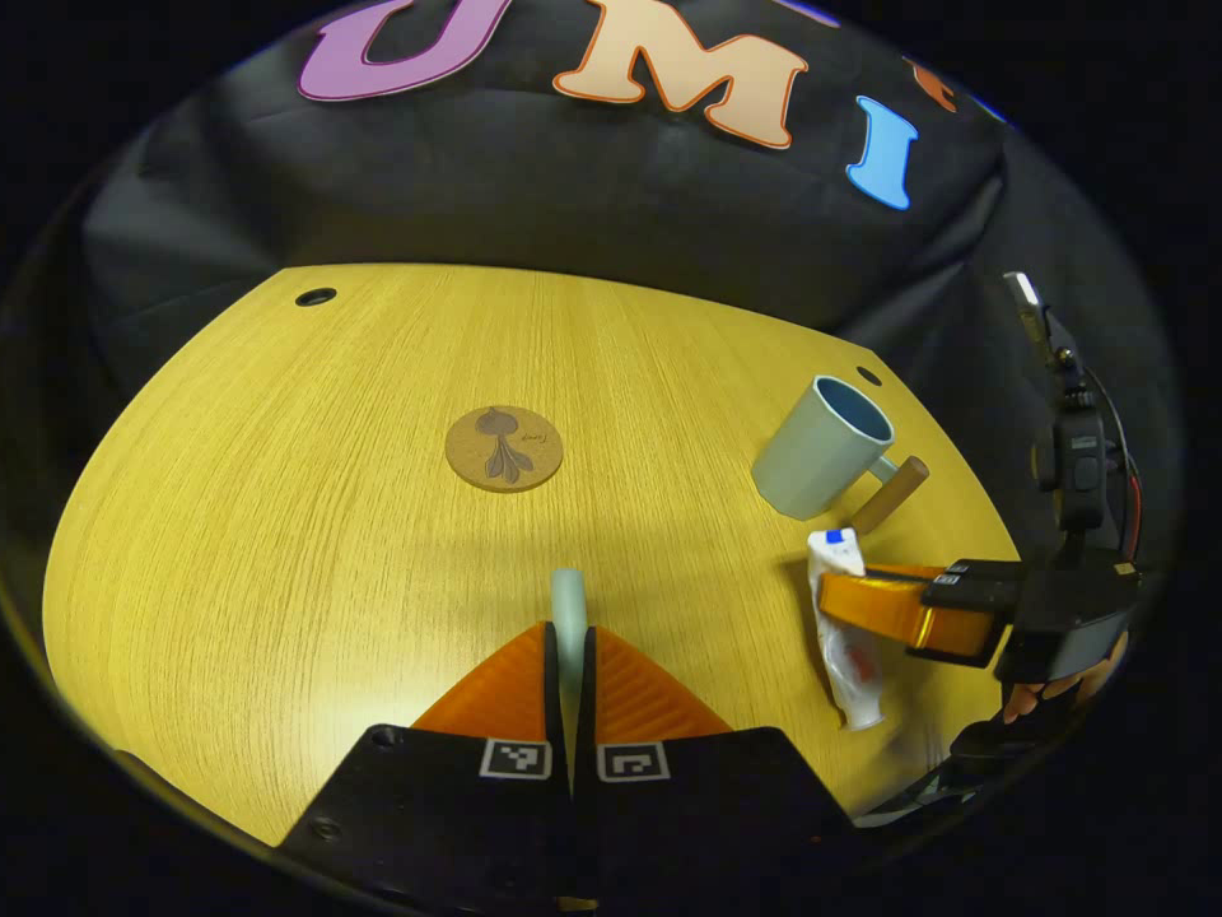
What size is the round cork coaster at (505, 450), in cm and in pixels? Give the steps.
Real size ≈ 7.8 cm
Edge pixels: (446, 448), (561, 448)
Size in pixels = 561 − 446 = 115 px
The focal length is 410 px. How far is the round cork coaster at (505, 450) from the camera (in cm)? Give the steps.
Depth = focal length × real size / size in pixels = 410 × 7.8 / 115 = 27.8 cm
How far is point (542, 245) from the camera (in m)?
0.48
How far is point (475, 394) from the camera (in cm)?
30.9
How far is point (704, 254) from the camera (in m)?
0.51
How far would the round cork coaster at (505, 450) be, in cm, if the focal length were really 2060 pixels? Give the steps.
Depth = focal length × real size / size in pixels = 2060 × 7.8 / 115 = 139.7 cm
